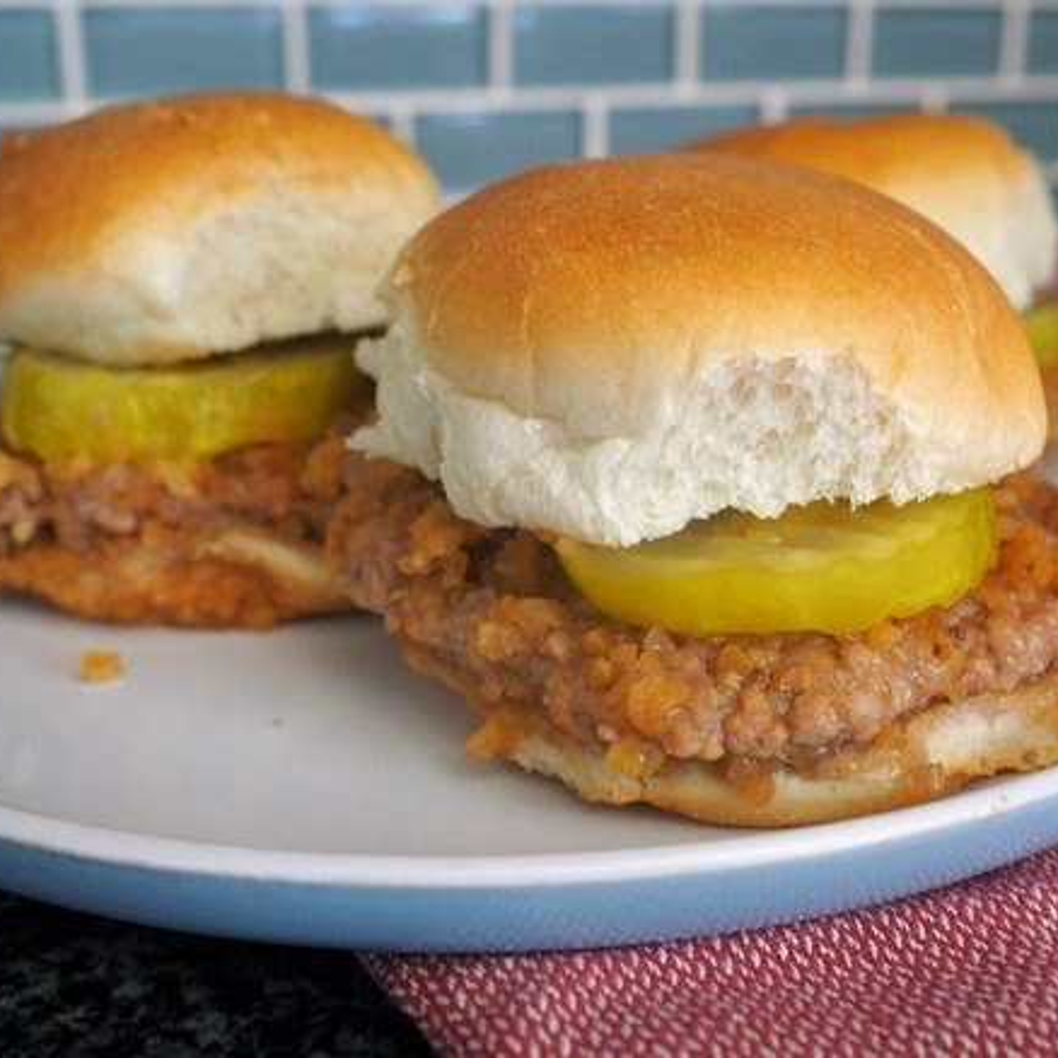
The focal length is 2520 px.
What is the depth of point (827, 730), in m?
0.251
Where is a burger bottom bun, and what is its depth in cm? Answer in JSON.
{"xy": [824, 779], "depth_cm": 25.5}
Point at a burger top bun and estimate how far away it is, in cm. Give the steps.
Location: (692, 349)
Opposite edges: (363, 344), (1030, 353)
Apparent span = √((1030 − 363)² + (353 − 344)²) = 667 px
Real span ≈ 6.9 cm
Distance = focal length × real span ÷ apparent span = 2520 × 6.9 ÷ 667 = 26.1 cm
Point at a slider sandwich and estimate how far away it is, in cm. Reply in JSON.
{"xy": [728, 496], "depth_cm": 26.0}
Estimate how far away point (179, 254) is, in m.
0.313
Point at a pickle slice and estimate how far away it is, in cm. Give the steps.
Location: (793, 566)
Opposite edges: (576, 585), (996, 547)
Apparent span = √((996 − 576)² + (585 − 547)²) = 422 px
Real span ≈ 4.3 cm
Distance = focal length × real span ÷ apparent span = 2520 × 4.3 ÷ 422 = 25.7 cm
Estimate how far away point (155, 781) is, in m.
0.272
